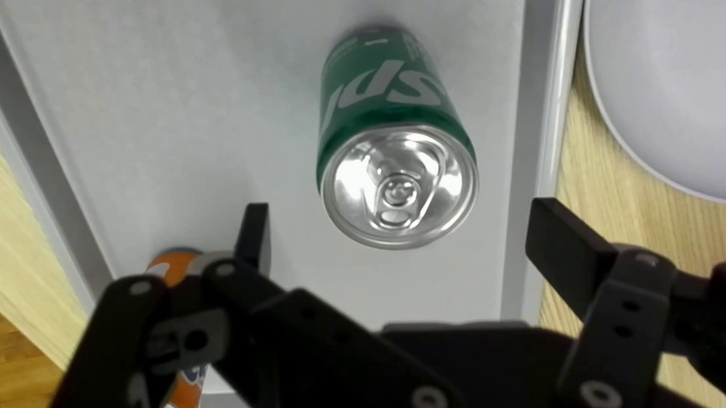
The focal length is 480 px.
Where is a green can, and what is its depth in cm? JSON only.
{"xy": [392, 124], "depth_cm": 15.3}
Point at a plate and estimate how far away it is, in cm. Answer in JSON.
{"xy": [666, 66], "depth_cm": 24.1}
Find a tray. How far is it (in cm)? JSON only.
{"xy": [147, 106], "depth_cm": 26.7}
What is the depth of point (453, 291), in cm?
32.8
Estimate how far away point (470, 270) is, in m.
0.317
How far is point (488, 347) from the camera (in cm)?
8.8
